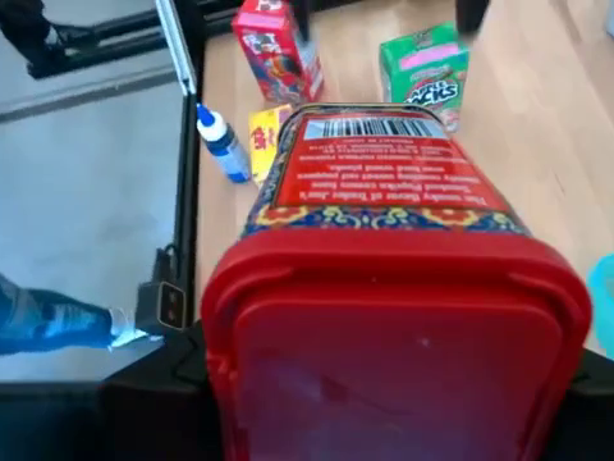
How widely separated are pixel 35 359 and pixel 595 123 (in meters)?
1.684

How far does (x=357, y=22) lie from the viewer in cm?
57.7

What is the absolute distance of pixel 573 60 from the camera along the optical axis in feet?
1.551

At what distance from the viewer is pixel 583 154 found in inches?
16.70

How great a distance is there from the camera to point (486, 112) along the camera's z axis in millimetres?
471

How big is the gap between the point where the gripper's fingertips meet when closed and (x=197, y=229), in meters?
0.414

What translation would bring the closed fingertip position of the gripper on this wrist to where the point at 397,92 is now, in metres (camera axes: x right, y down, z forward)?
(0.073, -0.149, 0.285)

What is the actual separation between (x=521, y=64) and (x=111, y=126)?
177.1 cm

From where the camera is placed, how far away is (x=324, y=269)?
0.047 metres

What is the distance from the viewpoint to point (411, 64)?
1.207 ft

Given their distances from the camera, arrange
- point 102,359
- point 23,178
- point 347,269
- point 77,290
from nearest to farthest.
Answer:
point 347,269, point 102,359, point 77,290, point 23,178

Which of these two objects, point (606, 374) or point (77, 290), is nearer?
point (606, 374)

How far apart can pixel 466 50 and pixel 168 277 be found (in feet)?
1.179

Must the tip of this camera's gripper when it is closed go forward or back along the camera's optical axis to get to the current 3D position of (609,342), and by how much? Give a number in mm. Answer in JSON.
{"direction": "forward", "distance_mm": 228}

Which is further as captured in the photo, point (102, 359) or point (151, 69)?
point (151, 69)

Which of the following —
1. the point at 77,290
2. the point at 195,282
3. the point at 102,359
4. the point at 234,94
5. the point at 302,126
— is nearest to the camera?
the point at 302,126

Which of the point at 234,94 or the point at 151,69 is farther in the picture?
the point at 151,69

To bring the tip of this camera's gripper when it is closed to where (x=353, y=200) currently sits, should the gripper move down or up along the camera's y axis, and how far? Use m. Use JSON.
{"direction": "up", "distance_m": 0.022}

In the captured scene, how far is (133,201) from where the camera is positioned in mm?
1634

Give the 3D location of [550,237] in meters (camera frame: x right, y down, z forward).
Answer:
(0.238, 0.007, 0.397)

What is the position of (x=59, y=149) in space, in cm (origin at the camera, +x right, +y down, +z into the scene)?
(-109.4, -36.0, 185.4)

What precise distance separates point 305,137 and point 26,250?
75.64 inches

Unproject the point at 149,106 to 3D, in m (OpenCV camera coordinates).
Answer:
(-0.690, -0.541, 1.828)

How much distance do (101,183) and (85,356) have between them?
2.280ft

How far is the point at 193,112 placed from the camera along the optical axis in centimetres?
57.3

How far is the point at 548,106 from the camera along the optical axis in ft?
1.495

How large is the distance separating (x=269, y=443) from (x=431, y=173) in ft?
0.152
